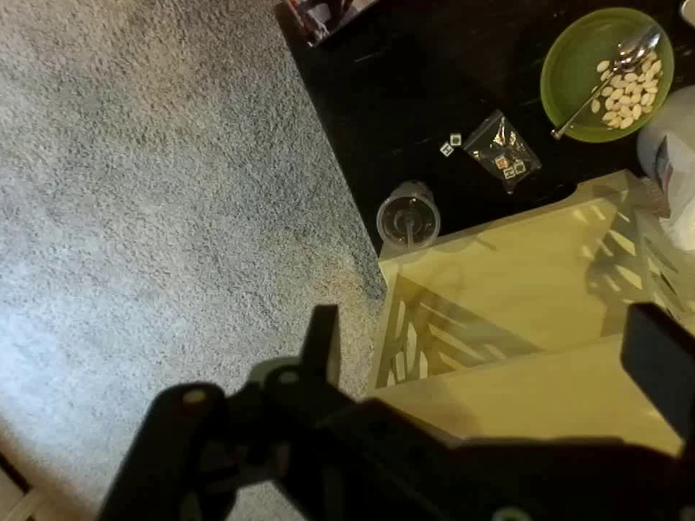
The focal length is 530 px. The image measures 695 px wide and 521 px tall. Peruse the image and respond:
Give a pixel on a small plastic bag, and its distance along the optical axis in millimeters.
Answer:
(504, 152), 838 millimeters

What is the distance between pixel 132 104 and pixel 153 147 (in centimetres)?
11.1

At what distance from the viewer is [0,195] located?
152.2 cm

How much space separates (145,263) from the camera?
1.54 metres

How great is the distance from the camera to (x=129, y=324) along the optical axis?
1.65m

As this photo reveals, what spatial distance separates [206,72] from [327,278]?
597 mm

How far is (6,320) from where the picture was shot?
1723 mm

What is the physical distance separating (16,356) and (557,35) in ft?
5.98

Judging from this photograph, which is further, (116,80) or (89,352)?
(89,352)

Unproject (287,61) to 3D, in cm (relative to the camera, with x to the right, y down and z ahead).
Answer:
(-13.5, -45.7, 123.6)

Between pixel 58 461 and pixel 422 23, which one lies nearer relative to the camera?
pixel 422 23

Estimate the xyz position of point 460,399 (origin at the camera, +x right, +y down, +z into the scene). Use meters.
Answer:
(0.125, 0.154, 0.580)

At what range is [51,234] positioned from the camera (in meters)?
1.55

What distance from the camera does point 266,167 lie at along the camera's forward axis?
1.36 m

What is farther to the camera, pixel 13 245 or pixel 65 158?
pixel 13 245

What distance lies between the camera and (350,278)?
146.4 cm

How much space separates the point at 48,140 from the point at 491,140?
115.9cm

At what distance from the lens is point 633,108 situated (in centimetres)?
77.5
